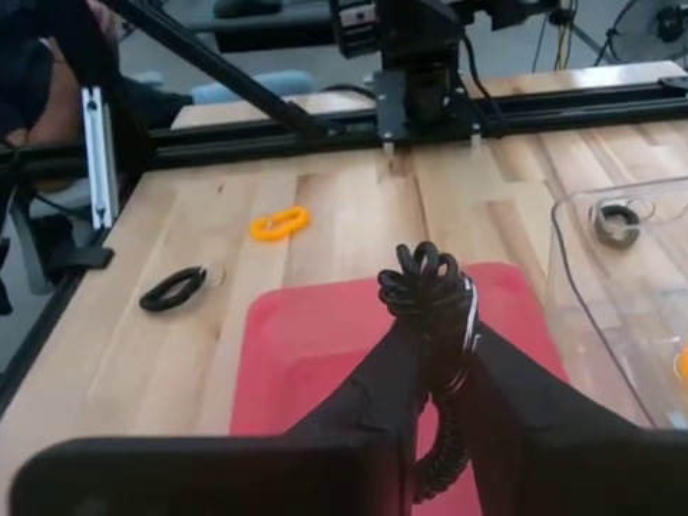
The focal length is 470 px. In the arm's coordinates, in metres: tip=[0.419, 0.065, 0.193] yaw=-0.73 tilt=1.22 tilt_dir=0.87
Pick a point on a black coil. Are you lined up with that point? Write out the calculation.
Black coil: at (422, 291)
Going straight down, the gripper lands at: (439, 339)
Error right in the image ≈ -0.004 m
Error up in the image ≈ 0.003 m
Image right, in the arm's axes = (cos(yaw), sin(yaw)) = (cos(-0.73), sin(-0.73)) = (0.745, -0.667)
Image up, in the arm's axes = (-sin(yaw), cos(yaw)) = (0.667, 0.745)
Move = error right × image right + error up × image up = -0.004 × (0.745, -0.667) + 0.003 × (0.667, 0.745) = (-0.001, 0.005) m
New position = tip + move = (0.419, 0.065) + (-0.001, 0.005) = (0.418, 0.070) m
Distance to move = √((-0.001)² + 0.005²) = 0.005 m
Lined up (within 0.02 m)? 0.005 < 0.02, so yes
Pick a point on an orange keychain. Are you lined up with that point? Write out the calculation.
Orange keychain: at (273, 228)
Going straight down, the gripper lands at: (439, 339)
Error right in the image ≈ -0.146 m
Error up in the image ≈ 0.301 m
Image right, in the arm's axes = (cos(yaw), sin(yaw)) = (cos(-0.73), sin(-0.73)) = (0.745, -0.667)
Image up, in the arm's axes = (-sin(yaw), cos(yaw)) = (0.667, 0.745)
Move = error right × image right + error up × image up = -0.146 × (0.745, -0.667) + 0.301 × (0.667, 0.745) = (0.092, 0.322) m
New position = tip + move = (0.419, 0.065) + (0.092, 0.322) = (0.511, 0.387) m
Distance to move = √(0.092² + 0.322²) = 0.335 m
Lined up (within 0.02 m)? 0.335 ≥ 0.02, so no
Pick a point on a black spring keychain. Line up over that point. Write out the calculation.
Black spring keychain: at (187, 280)
Going straight down, the gripper lands at: (439, 339)
Error right in the image ≈ -0.212 m
Error up in the image ≈ 0.232 m
Image right, in the arm's axes = (cos(yaw), sin(yaw)) = (cos(-0.73), sin(-0.73)) = (0.745, -0.667)
Image up, in the arm's axes = (-sin(yaw), cos(yaw)) = (0.667, 0.745)
Move = error right × image right + error up × image up = -0.212 × (0.745, -0.667) + 0.232 × (0.667, 0.745) = (-0.003, 0.314) m
New position = tip + move = (0.419, 0.065) + (-0.003, 0.314) = (0.416, 0.379) m
Distance to move = √((-0.003)² + 0.314²) = 0.314 m
Lined up already (within 0.02 m)? 0.314 ≥ 0.02, so no
